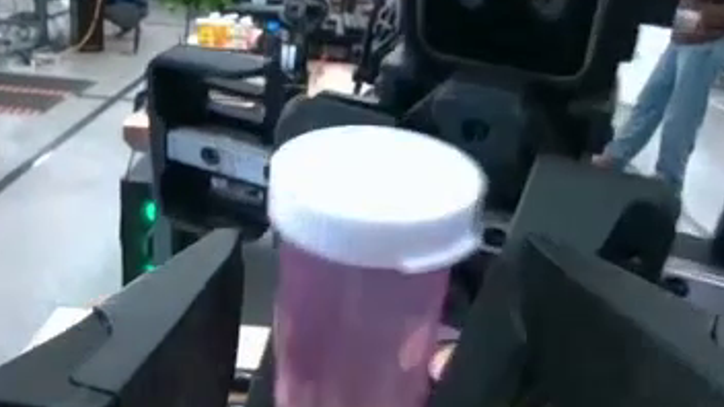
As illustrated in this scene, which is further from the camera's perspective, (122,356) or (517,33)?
(517,33)

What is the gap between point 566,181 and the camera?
0.514 feet

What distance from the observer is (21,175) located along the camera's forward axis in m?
3.12

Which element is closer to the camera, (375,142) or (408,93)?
(375,142)

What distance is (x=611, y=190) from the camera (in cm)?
15.6

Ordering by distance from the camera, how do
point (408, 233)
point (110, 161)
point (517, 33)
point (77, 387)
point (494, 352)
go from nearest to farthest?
point (77, 387)
point (408, 233)
point (494, 352)
point (517, 33)
point (110, 161)

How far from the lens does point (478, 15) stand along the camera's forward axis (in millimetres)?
171

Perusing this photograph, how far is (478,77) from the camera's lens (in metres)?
0.18

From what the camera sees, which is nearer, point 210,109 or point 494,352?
point 494,352

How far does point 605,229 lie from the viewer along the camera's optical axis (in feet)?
0.48

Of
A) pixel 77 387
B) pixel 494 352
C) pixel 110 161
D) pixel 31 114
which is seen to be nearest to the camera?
pixel 77 387

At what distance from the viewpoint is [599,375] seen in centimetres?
8.6

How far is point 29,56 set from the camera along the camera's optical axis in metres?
4.89

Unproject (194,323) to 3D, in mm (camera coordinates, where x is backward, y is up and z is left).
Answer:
(-77, -14, 19)

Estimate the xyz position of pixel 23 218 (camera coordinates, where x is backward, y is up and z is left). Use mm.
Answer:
(-2755, -65, 1428)

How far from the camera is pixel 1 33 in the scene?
4882mm

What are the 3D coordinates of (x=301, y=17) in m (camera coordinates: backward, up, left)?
(-2.285, 0.653, 0.213)

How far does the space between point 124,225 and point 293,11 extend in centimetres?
93.1

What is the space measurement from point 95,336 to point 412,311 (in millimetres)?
45

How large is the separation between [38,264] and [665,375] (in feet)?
8.87

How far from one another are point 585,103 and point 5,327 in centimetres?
231.4

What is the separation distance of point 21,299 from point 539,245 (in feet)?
8.18
